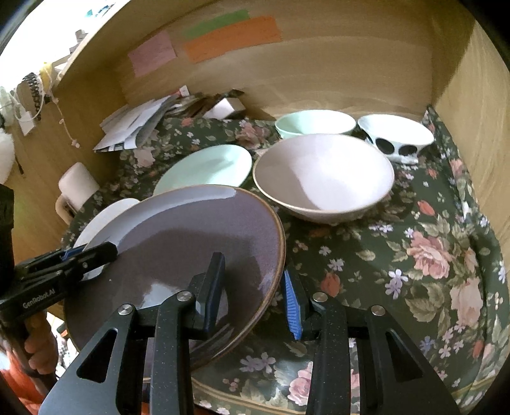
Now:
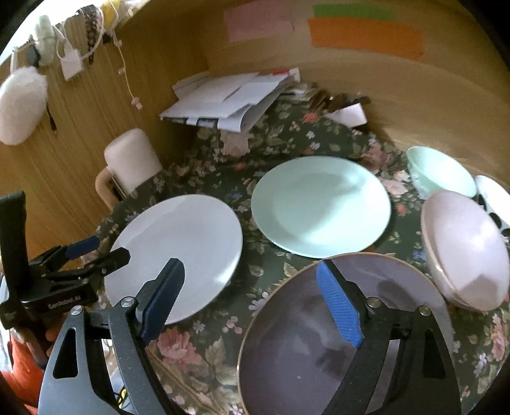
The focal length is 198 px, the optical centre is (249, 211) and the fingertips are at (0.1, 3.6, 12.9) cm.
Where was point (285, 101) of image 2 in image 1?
[168, 116]
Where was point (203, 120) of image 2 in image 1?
[116, 146]
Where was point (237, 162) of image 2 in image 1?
[150, 171]
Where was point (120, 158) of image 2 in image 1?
[69, 186]
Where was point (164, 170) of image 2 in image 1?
[101, 189]
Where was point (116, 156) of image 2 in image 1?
[66, 185]
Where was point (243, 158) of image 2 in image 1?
[153, 167]
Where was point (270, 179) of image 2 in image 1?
[168, 176]
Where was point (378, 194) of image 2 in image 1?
[245, 162]
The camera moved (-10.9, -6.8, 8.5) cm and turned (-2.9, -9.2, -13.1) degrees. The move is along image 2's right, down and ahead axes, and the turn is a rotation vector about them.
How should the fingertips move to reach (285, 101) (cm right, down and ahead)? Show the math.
Same point in image 1: (168, 116)
Lens distortion: too large to triangulate
Depth by eye ≈ 25.3 cm
Right of the camera ≈ 5.2 cm
Down from the camera ≈ -16.0 cm
Offset = (right, down, depth) - fingertips = (5.2, -16.0, 25.3) - (0.1, 3.6, 12.9) = (5.1, -19.6, 12.4) cm
Is that point where the fingertips would close? no
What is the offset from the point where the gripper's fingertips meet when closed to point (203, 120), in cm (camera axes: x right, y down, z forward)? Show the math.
Same point in image 1: (116, 146)
Lens distortion: too large to triangulate
Depth by eye ≈ 25.8 cm
Right of the camera ≈ -6.7 cm
Down from the camera ≈ -13.1 cm
Offset = (right, down, depth) - fingertips = (-6.7, -13.1, 25.8) - (0.1, 3.6, 12.9) = (-6.8, -16.7, 12.9) cm
Is that point where the fingertips would close? no
